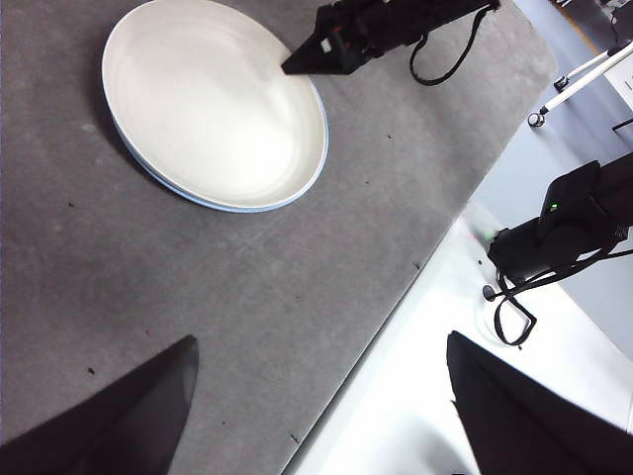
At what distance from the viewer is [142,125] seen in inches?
14.92

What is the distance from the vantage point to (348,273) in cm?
43.7

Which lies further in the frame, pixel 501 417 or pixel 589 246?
pixel 589 246

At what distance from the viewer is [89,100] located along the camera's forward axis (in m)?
0.37

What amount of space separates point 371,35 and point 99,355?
1.173 ft

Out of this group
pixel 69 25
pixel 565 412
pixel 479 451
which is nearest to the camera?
pixel 565 412

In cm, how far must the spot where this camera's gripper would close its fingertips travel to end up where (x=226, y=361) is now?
24.8

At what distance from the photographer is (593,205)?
441mm

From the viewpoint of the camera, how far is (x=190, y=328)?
0.34 metres

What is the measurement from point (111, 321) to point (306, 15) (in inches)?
16.37

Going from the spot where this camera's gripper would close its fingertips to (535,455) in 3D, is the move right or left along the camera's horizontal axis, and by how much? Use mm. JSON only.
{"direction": "right", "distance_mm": 36}

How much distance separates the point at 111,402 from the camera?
0.09 m

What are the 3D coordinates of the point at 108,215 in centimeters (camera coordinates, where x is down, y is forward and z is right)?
(-1.7, 34.5, -16.5)

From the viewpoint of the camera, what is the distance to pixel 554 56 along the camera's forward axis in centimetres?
83.9

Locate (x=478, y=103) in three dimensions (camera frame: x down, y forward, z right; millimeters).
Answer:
(-196, 655, 224)

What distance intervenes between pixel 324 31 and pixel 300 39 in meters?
0.09

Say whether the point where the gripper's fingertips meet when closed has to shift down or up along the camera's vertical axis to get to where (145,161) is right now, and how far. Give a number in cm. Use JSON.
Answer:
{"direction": "up", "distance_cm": 8.9}

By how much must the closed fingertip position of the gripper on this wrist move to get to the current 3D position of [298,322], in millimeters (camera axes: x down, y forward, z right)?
(44, 268, -23)

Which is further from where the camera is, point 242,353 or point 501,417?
point 242,353

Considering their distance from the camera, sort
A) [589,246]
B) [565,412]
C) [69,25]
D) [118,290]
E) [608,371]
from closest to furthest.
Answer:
1. [565,412]
2. [118,290]
3. [69,25]
4. [589,246]
5. [608,371]

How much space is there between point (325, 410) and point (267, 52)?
13.99 inches

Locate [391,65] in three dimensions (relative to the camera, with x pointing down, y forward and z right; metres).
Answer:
(-0.224, 0.587, 0.088)

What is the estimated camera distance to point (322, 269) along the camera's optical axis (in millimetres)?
424

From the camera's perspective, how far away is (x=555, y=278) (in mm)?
508

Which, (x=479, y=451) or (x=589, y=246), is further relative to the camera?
(x=589, y=246)

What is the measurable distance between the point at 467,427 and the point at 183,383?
6.9cm

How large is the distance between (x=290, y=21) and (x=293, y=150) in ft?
0.59
